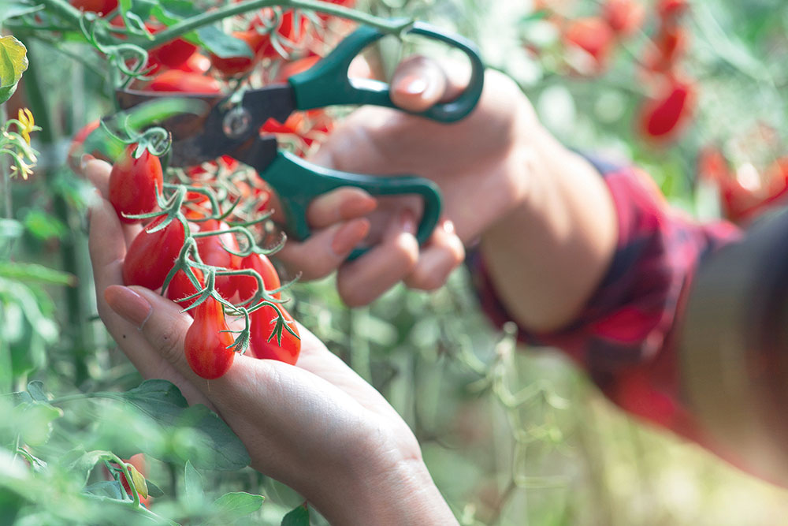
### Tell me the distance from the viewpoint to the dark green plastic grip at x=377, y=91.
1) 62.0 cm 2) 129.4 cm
1

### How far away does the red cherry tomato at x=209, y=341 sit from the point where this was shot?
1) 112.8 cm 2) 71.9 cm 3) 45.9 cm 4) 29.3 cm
3

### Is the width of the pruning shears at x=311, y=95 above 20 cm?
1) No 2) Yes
1

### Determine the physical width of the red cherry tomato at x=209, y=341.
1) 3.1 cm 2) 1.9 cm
2

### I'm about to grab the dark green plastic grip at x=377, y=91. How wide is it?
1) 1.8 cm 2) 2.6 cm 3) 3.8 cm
3

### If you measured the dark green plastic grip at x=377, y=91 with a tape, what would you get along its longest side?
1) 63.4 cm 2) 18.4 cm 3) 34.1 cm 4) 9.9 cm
4

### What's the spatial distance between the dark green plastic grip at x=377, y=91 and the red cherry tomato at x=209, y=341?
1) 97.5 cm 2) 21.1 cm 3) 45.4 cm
2

